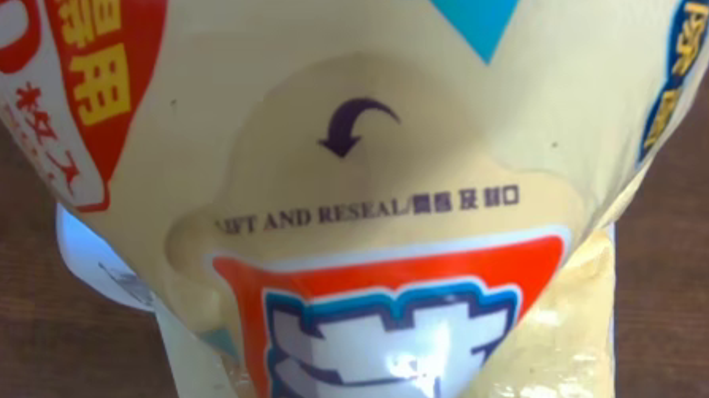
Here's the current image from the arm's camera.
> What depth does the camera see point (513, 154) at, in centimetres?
5.8
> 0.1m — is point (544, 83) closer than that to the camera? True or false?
true
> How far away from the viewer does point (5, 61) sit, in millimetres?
62
